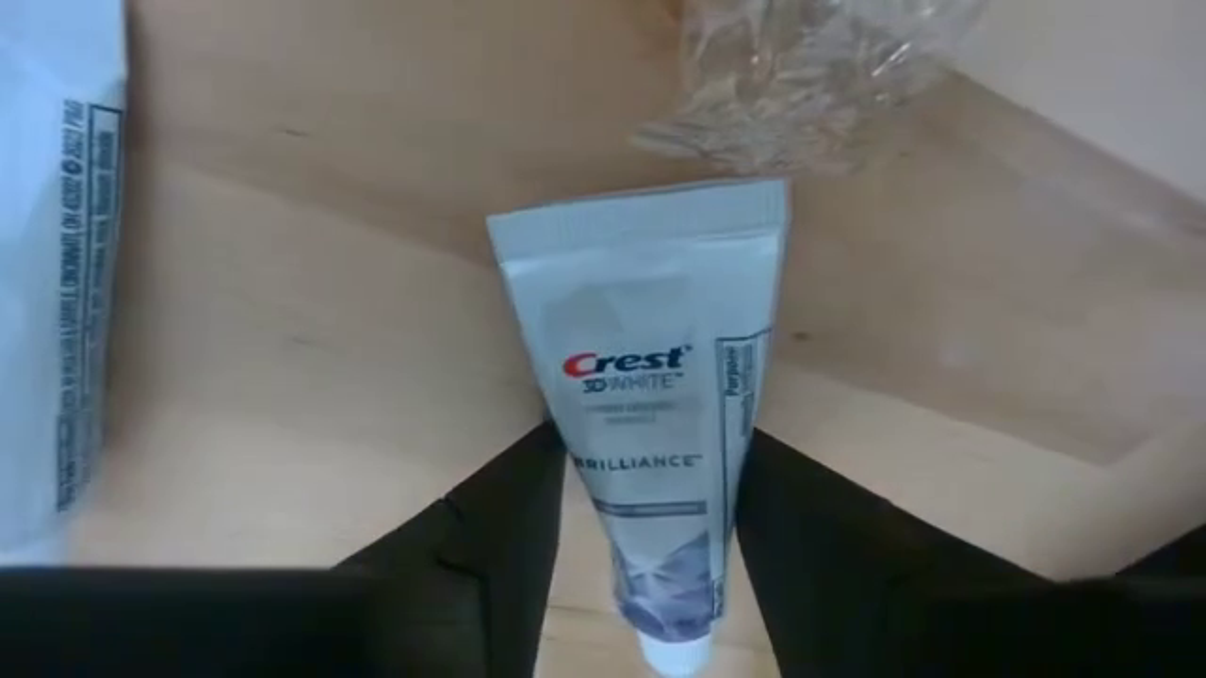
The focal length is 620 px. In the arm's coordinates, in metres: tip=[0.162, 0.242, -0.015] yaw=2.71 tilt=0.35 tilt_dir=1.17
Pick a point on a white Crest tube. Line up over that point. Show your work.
White Crest tube: at (637, 407)
Where the gripper would land: (657, 449)
Error right in the picture ≈ -0.006 m
Error up in the picture ≈ 0.026 m
Picture right, in the arm's axes = (cos(yaw), sin(yaw)) = (cos(2.71), sin(2.71)) = (-0.908, 0.418)
Picture up, in the arm's axes = (-sin(yaw), cos(yaw)) = (-0.418, -0.908)
Move = error right * picture right + error up * picture up = -0.006 * (-0.908, 0.418) + 0.026 * (-0.418, -0.908) = (-0.005, -0.026) m
Goal = tip + move = (0.162, 0.242) + (-0.005, -0.026) = (0.157, 0.216) m
Length of the move = sqrt((-0.005)^2 + (-0.026)^2) = 0.026 m
Lined up before moving (within 0.02 m)? 0.026 >= 0.02, so no
